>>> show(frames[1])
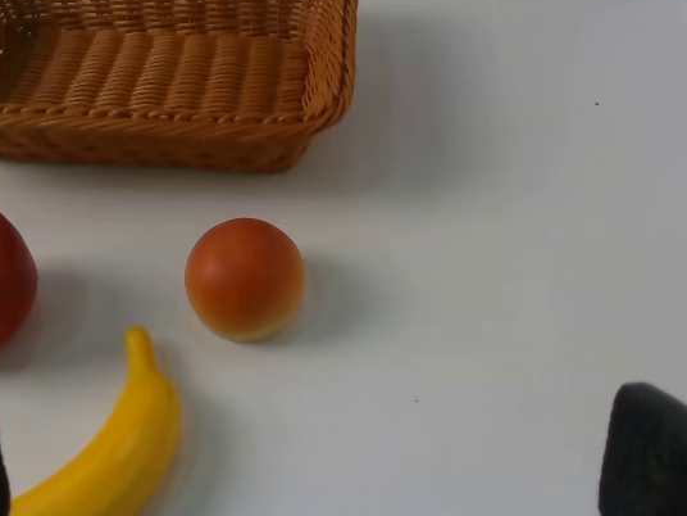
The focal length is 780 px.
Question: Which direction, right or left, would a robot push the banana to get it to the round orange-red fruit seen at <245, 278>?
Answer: right

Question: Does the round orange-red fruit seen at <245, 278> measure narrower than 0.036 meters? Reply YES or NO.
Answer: NO

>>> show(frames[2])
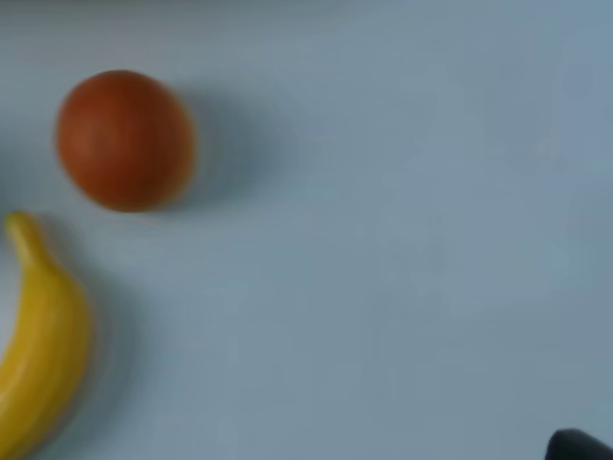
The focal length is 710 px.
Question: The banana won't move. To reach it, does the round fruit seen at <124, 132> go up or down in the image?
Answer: down

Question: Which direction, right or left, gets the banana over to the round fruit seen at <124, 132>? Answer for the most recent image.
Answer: right

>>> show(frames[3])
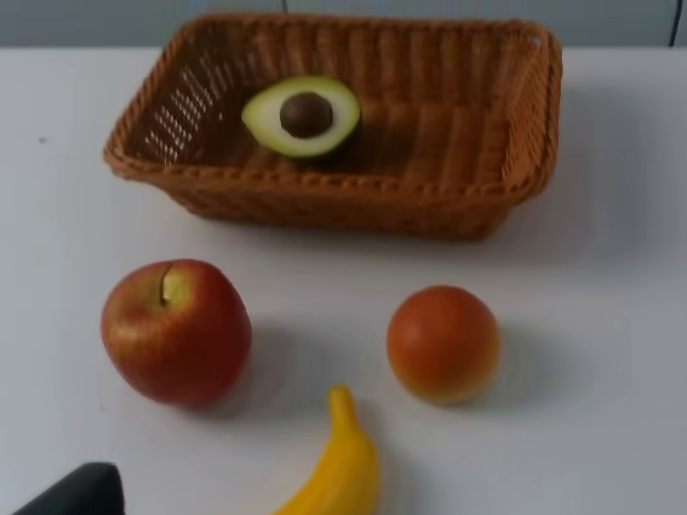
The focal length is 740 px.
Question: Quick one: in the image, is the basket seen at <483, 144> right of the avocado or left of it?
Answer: right

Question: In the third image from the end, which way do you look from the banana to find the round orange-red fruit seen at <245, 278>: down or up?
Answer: up

